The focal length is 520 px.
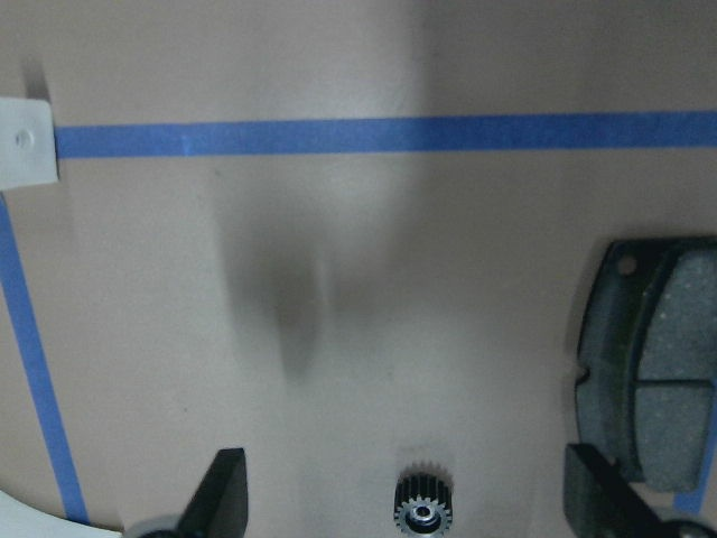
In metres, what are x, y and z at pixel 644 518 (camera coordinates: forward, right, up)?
(0.110, 0.060, -0.052)

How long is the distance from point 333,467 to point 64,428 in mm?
109

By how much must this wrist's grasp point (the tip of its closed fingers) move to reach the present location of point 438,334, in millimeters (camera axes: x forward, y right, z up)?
(18, 14, 36)

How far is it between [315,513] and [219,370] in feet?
0.24

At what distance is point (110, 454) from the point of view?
0.21m

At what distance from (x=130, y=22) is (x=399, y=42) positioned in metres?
0.08

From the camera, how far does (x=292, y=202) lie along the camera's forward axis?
16.7cm

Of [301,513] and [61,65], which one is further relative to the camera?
[301,513]

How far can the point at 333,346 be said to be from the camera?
0.18 meters

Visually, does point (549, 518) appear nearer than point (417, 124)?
No

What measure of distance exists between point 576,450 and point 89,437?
0.18 m

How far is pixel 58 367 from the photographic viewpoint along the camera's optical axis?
19.7cm

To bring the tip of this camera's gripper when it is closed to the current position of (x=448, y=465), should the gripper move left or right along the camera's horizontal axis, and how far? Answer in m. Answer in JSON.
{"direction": "right", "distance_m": 0.020}

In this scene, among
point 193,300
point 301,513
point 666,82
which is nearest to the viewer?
point 666,82

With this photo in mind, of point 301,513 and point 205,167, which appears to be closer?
point 205,167

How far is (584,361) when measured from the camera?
6.70 inches

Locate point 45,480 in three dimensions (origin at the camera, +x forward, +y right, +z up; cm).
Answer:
(21.7, -13.3, -8.8)

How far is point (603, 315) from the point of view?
164mm

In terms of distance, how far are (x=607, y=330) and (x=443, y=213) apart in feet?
0.21

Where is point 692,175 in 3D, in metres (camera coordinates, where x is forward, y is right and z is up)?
(0.153, 0.098, 0.028)

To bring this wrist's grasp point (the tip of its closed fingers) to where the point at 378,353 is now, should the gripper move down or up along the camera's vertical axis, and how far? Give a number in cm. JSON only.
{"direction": "up", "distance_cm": 2.8}

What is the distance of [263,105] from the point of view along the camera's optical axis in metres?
0.16

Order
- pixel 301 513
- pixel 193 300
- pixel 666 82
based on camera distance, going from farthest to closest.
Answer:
pixel 301 513 → pixel 193 300 → pixel 666 82

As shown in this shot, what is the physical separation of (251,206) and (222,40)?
0.05 meters

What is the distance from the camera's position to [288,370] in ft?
0.62

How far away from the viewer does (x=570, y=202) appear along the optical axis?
0.522ft

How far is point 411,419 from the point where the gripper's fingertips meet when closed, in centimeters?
3.1
